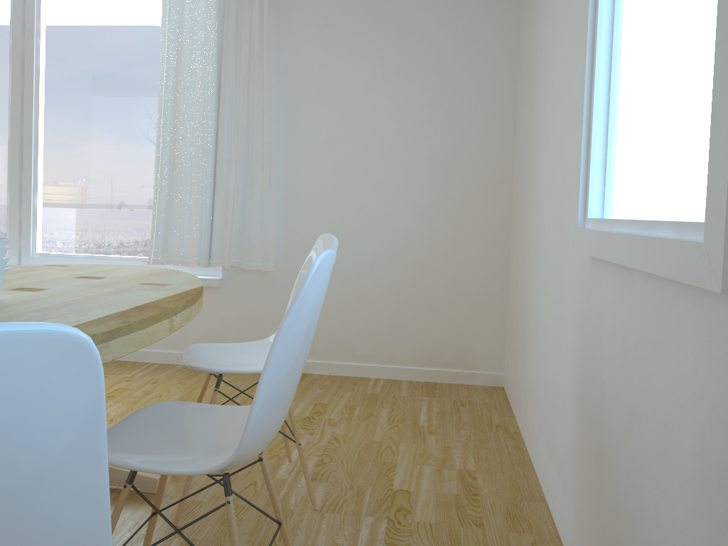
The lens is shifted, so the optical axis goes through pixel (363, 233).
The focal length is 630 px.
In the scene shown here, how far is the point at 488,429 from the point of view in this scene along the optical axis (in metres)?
2.90

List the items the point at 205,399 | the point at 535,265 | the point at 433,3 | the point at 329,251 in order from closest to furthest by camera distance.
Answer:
the point at 329,251 < the point at 535,265 < the point at 205,399 < the point at 433,3

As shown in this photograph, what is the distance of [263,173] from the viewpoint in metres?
3.70

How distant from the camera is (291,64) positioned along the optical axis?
146 inches

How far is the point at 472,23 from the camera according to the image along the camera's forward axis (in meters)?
3.59

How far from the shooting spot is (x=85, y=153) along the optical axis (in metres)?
3.99

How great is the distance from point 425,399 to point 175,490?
4.96 ft

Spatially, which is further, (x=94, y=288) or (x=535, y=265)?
(x=535, y=265)

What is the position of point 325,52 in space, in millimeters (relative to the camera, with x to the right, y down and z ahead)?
(-223, -1059, 3695)

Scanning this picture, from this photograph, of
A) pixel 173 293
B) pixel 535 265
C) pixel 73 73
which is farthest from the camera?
pixel 73 73

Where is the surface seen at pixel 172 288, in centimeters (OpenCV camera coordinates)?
(-59, 17, 193)

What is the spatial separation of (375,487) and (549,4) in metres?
2.02

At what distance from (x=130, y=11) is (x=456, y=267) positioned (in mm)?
2559

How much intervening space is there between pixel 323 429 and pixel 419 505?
0.78 meters

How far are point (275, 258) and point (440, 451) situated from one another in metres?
1.62

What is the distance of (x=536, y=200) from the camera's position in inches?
107

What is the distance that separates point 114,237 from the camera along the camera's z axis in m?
3.98

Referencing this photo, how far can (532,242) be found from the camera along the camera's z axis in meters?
2.78

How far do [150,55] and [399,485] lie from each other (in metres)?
2.98

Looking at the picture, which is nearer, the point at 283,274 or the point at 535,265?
the point at 535,265

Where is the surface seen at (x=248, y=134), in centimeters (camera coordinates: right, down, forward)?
(-68, -58, 369)

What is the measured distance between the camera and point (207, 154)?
3685 mm

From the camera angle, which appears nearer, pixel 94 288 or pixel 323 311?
pixel 94 288
